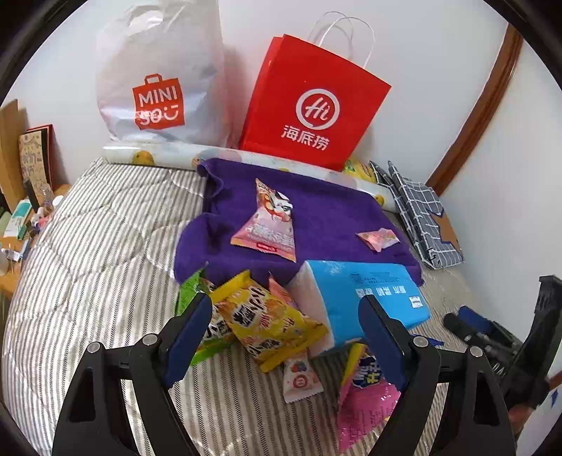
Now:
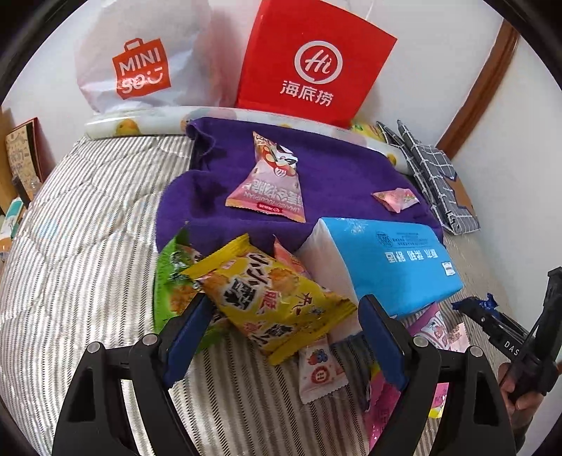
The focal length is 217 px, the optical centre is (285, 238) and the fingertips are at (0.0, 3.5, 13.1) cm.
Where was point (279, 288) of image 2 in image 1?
[271, 313]
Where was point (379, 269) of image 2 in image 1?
[349, 302]
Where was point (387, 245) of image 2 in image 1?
[358, 283]
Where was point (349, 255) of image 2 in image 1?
[326, 290]
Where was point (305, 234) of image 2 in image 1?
[293, 271]
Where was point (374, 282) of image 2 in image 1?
[344, 312]
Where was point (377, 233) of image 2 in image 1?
[351, 274]
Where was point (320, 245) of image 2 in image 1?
[304, 282]
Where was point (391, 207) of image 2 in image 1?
[373, 246]
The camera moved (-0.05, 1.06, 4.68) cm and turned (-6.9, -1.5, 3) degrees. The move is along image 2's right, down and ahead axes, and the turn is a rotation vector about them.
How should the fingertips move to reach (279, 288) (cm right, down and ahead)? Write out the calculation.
Same point in image 1: (271, 313)
Lens distortion: small
With the camera's turn undone = (271, 313) rotated by (6.9, 1.5, -3) degrees = (280, 285)
Disparity in y = 285 - 288 = -3 px, too small to triangulate
Depth ~ 10.9 cm
Right of the camera = (x - centre x) * depth / focal length = (279 - 285) * 10.9 / 217 = -0.3 cm
Down from the camera = (y - centre y) * depth / focal length = (288 - 238) * 10.9 / 217 = 2.5 cm
Offset = (right, down, depth) - fingertips = (-0.3, 2.5, 10.9) - (0.0, 3.5, 13.1) = (-0.3, -1.0, -2.2) cm
Would the fingertips close on that exact spot? maybe
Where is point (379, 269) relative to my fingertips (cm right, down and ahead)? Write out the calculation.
Same point in image 1: (349, 302)
Lens distortion: too large to triangulate
Depth ~ 13.6 cm
Right of the camera ~ 6.4 cm
Down from the camera ~ 2.1 cm
Offset = (right, down, depth) - fingertips = (6.4, 2.1, 13.6) - (0.0, 3.5, 13.1) = (6.4, -1.4, 0.5) cm
Would the fingertips close on that exact spot? no
